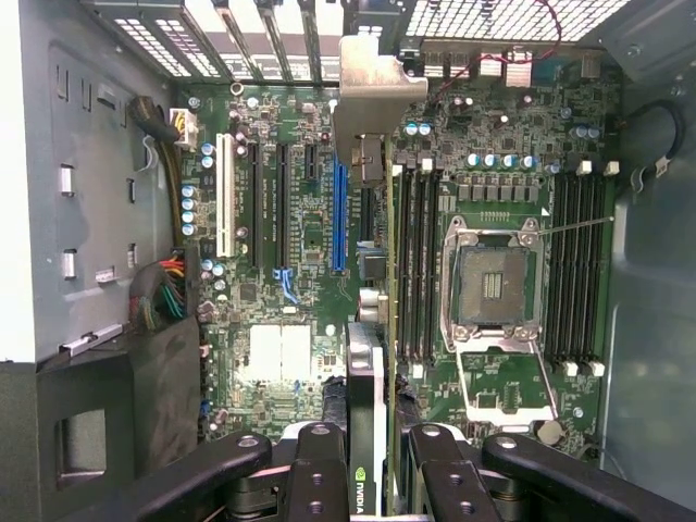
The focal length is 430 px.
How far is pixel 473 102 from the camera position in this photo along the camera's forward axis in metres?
0.309

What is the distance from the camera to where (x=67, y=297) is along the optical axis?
0.195 meters

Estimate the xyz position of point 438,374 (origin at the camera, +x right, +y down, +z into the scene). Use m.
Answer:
(0.070, 0.083, 0.328)

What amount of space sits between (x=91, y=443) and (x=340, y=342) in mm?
174

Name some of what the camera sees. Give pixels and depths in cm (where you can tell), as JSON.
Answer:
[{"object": "CPU socket", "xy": [495, 289], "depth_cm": 32.1}, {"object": "gpu", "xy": [368, 98]}]

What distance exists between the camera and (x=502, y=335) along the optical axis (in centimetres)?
32.1

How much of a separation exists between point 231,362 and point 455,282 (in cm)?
17.9

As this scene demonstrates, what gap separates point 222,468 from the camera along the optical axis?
0.087 meters

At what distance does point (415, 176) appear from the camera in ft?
1.019

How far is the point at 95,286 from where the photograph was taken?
0.217m

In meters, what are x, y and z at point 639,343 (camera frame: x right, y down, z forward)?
(0.203, 0.053, 0.293)

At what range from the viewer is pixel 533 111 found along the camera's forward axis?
31.2 centimetres

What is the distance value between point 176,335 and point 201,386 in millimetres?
80

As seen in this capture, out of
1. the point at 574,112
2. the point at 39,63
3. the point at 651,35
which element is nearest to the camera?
the point at 39,63

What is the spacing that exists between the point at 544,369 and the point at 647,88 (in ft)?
0.666

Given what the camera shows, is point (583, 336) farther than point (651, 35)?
Yes

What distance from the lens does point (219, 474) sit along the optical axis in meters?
0.086
